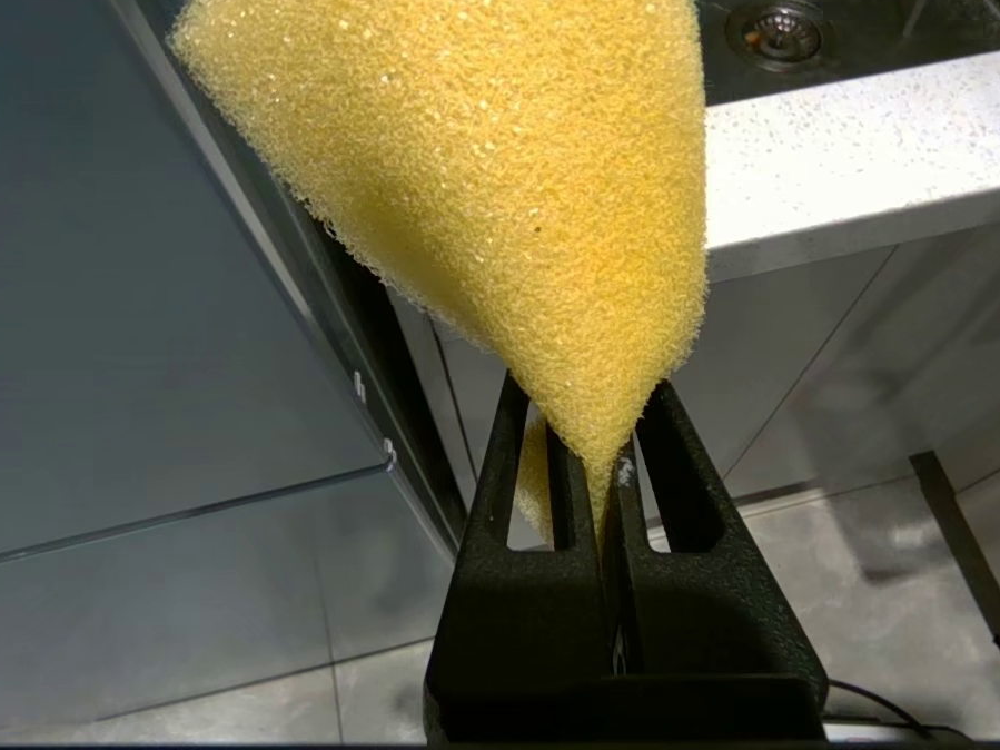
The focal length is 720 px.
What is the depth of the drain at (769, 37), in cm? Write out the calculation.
Physical size ≈ 10.4 cm
Edge pixels: (731, 46), (823, 25)
Size in pixels = √((823 − 731)² + (46 − 25)²) = 94 px
Depth = focal length × physical size ÷ size in pixels = 720 × 10.4 ÷ 94 = 79.7 cm
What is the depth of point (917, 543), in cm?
113.5
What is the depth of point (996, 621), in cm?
105.4
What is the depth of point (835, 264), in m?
0.46
